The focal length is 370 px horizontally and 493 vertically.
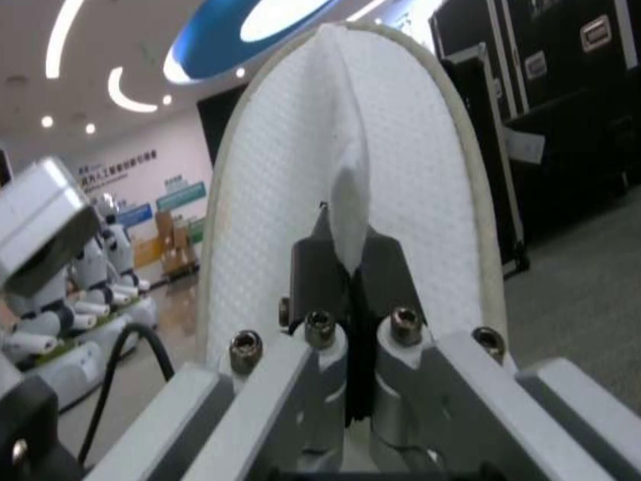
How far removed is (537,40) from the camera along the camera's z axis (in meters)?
2.243

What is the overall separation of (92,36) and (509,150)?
15.767 feet

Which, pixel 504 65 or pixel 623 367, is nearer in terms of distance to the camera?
pixel 623 367

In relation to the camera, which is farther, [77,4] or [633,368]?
[77,4]

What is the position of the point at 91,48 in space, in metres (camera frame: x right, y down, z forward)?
(-2.902, -1.827, 4.481)

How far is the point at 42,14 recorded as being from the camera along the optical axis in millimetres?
3753

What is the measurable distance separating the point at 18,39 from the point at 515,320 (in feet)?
16.904

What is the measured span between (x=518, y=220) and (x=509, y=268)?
0.152 meters

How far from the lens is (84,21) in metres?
4.080

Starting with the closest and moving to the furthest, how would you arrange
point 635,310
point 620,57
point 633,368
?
point 633,368 < point 635,310 < point 620,57

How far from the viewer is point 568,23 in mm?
2036

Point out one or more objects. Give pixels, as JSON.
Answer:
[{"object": "slipper", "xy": [426, 186]}]

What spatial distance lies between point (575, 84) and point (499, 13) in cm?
67.7

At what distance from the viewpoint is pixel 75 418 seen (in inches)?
83.67

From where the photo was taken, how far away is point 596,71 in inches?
76.71

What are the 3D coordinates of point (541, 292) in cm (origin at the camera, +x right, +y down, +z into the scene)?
(78.6, 13.8, 134.3)

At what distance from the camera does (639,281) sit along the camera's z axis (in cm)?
116.8

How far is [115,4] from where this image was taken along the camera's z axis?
4.065 m
